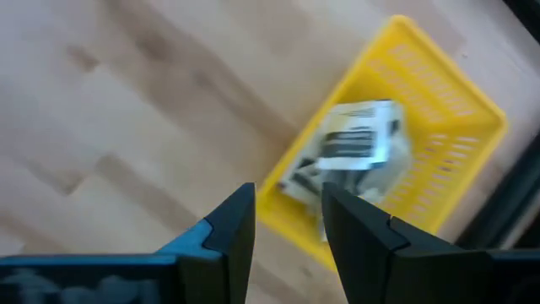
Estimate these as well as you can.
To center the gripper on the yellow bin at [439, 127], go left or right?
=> Right.
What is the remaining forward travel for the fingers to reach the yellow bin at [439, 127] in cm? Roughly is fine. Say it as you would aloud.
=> Twelve centimetres.
